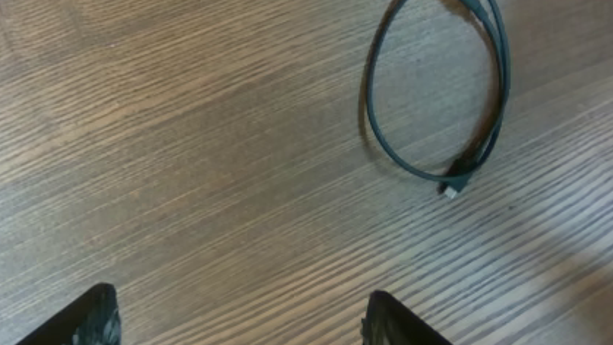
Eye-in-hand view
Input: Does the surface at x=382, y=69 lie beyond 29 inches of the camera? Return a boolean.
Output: false
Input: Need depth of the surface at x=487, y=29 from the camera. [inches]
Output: 14 inches
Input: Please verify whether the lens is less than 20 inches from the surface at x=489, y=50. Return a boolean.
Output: true
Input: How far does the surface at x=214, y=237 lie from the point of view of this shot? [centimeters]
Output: 29 centimeters
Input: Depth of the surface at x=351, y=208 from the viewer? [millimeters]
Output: 326 millimeters
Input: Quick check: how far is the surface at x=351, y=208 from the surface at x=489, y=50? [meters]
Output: 0.15 meters
